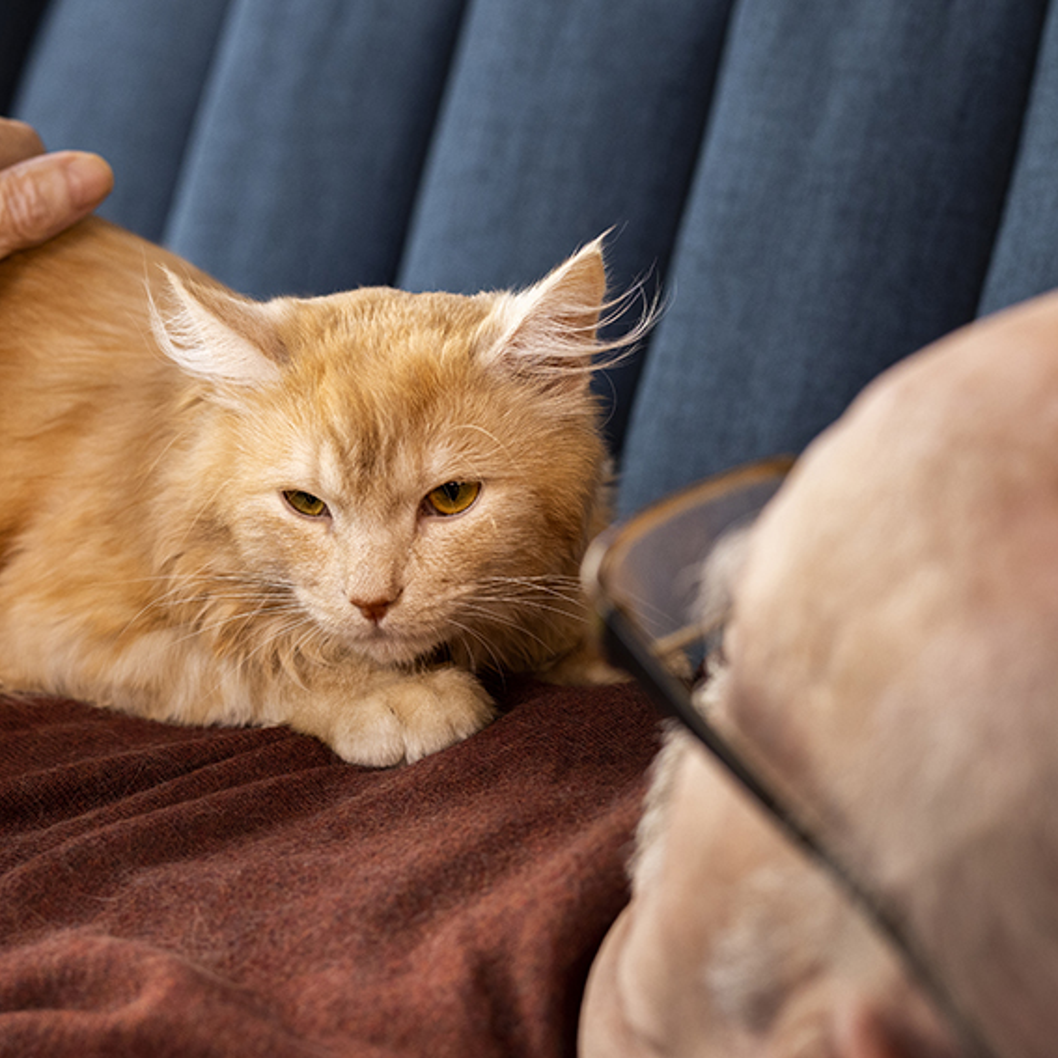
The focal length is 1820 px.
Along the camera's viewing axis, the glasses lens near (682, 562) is 13.9 in out.
